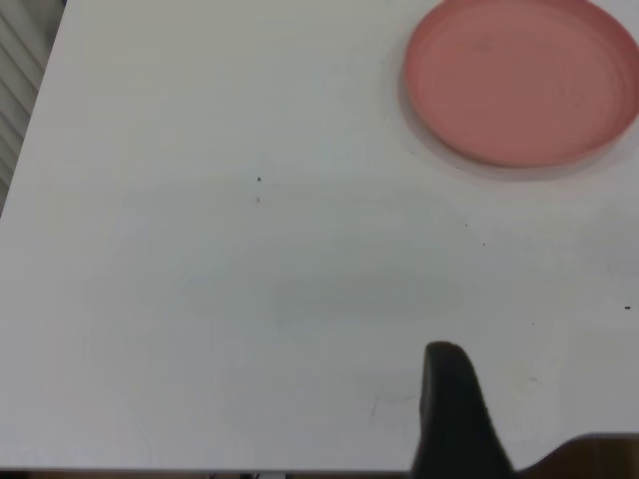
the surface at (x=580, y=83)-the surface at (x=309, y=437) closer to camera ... the surface at (x=309, y=437)
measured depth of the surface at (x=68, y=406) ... 43.5 centimetres
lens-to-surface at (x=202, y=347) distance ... 44.9 centimetres
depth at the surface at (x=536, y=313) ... 44.7 centimetres
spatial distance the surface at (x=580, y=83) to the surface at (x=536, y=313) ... 21.9 centimetres
